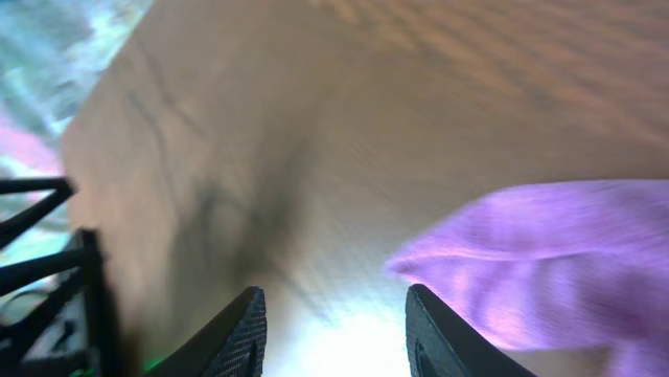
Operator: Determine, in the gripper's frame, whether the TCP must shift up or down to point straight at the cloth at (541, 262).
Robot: The gripper should go down.
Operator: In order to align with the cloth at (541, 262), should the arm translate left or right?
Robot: Right, as far as I can tell.
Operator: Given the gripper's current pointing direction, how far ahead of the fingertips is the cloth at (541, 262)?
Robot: It's 6.5 centimeters.
